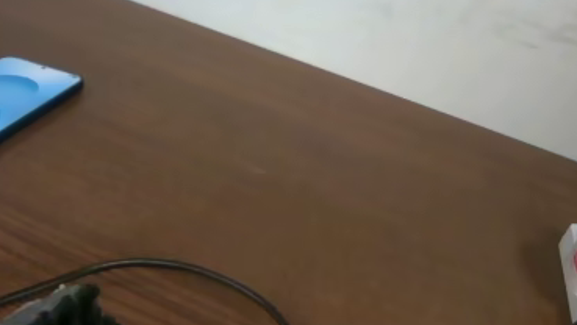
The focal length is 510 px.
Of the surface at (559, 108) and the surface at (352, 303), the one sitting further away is the surface at (559, 108).
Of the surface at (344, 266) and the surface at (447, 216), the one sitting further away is the surface at (447, 216).
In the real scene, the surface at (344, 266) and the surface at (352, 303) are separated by 3.3 cm, point to point.
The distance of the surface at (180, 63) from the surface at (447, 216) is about 32.6 cm.
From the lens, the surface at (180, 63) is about 56.4 cm away.
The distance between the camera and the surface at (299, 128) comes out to 50.3 cm.
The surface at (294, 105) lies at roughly 54.3 cm from the camera.
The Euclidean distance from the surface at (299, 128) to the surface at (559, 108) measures 31.5 cm.
